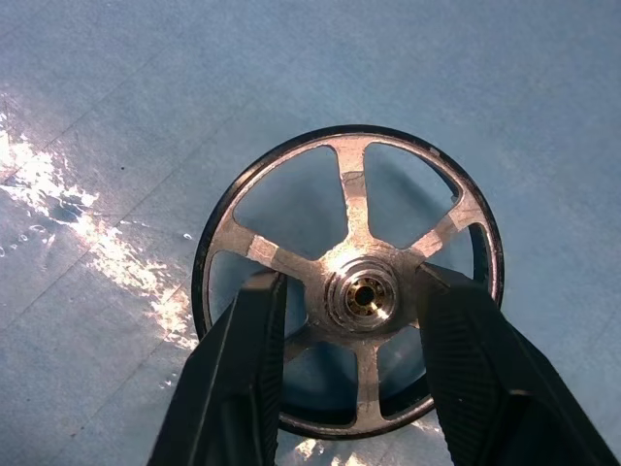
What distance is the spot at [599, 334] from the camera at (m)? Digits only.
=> 0.14
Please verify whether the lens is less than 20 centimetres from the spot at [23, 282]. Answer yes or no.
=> Yes.
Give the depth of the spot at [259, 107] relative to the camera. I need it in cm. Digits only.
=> 14
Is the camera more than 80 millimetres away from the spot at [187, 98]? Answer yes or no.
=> Yes.
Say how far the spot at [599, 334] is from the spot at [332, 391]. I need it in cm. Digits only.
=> 11
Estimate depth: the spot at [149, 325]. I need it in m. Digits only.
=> 0.11
